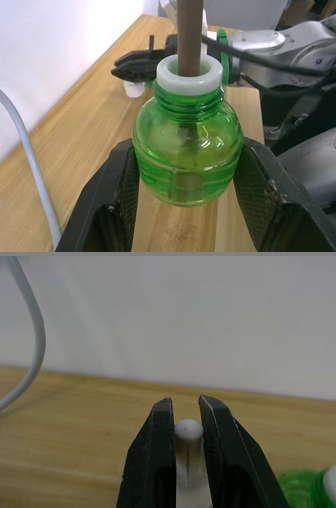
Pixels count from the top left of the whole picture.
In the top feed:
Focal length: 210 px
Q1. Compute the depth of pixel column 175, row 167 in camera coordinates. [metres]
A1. Approximately 0.07 m.

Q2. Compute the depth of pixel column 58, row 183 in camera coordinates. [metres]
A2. Approximately 0.22 m.

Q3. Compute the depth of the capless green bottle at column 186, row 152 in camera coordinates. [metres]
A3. Approximately 0.07 m.

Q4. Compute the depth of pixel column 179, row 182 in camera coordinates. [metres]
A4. Approximately 0.08 m.

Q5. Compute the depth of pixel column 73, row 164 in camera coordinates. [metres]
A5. Approximately 0.24 m.

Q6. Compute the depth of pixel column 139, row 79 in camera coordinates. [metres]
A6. Approximately 0.25 m.

